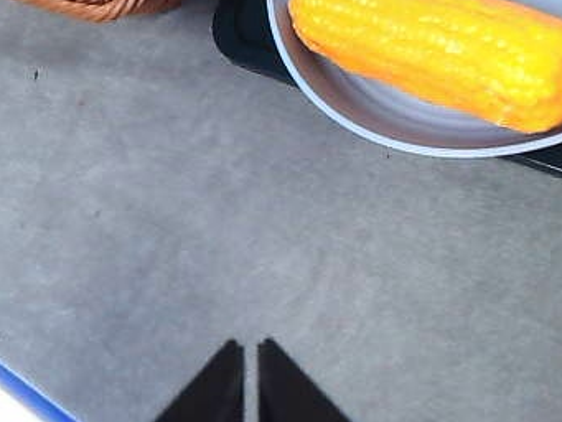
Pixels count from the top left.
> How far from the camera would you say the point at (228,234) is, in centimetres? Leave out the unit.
36
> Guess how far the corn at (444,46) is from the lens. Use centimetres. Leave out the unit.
28
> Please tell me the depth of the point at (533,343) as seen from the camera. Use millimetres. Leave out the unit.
288
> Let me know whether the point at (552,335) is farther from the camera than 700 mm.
No
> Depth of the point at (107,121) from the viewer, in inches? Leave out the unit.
16
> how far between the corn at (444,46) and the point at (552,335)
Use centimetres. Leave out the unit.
12
